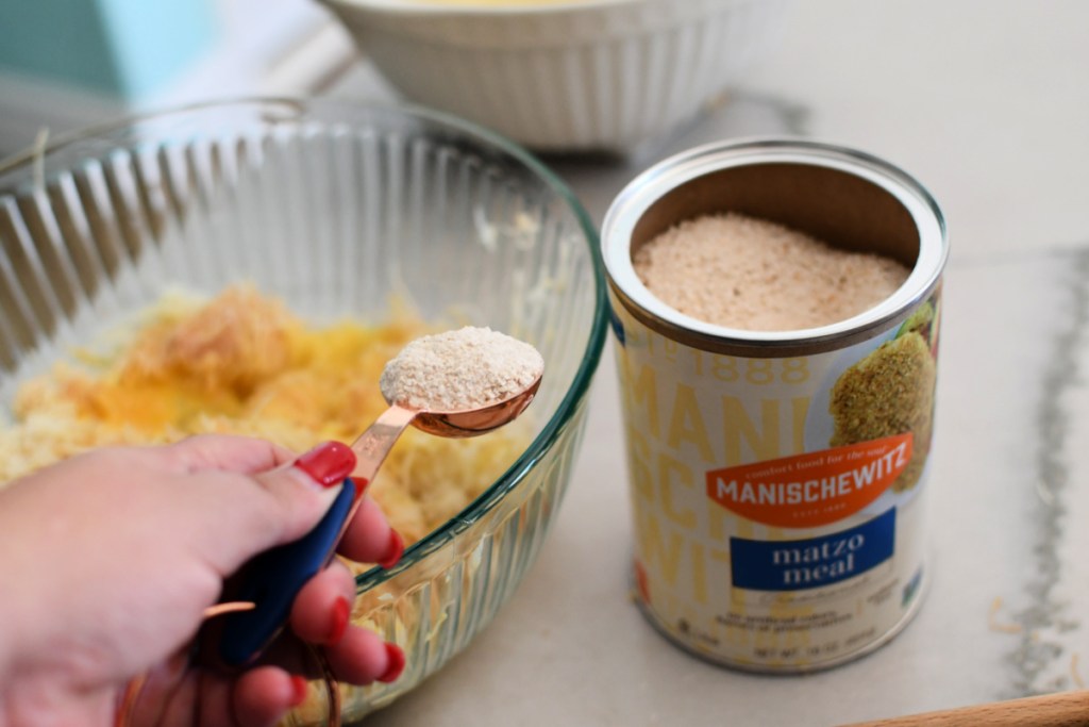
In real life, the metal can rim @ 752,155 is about 10 centimeters long.
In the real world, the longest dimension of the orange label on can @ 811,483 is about 6 centimeters.
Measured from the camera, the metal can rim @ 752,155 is 54 centimeters away.
